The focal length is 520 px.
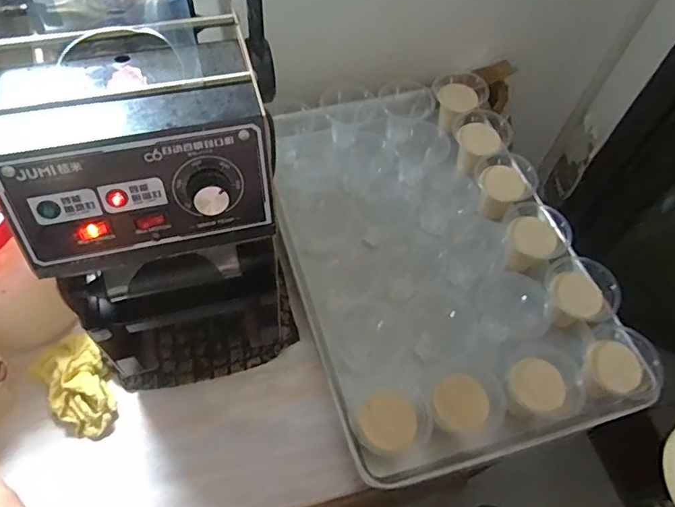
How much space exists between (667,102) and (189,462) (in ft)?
4.16

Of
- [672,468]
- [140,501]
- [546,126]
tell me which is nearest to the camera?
[672,468]

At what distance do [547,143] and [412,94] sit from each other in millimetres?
660

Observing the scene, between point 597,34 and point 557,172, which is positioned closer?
point 597,34

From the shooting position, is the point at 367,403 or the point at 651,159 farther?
the point at 651,159

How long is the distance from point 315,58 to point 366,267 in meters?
0.77

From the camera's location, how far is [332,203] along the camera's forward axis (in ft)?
2.48

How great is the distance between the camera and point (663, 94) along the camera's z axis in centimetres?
122.0

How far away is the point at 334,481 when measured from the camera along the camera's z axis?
0.63 meters

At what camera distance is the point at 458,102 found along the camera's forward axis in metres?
0.90

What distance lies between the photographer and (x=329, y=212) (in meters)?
0.76

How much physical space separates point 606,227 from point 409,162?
111.6 centimetres

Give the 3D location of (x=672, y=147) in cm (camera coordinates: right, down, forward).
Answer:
(82.6, -26.1, 132.0)

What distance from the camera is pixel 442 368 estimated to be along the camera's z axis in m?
0.72

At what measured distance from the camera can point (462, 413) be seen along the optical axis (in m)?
0.61

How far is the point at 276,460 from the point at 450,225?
427 millimetres

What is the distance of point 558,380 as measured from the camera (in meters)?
0.64

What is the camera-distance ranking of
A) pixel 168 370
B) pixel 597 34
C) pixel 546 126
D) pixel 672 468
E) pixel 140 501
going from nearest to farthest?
pixel 672 468, pixel 140 501, pixel 168 370, pixel 597 34, pixel 546 126

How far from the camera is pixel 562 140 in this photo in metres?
1.34

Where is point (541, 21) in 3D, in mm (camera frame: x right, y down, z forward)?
(503, -576, 1303)

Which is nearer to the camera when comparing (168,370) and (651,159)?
(168,370)

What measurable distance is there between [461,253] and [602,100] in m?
0.69

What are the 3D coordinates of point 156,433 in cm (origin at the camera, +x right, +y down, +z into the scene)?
(-22.5, 22.4, 63.9)
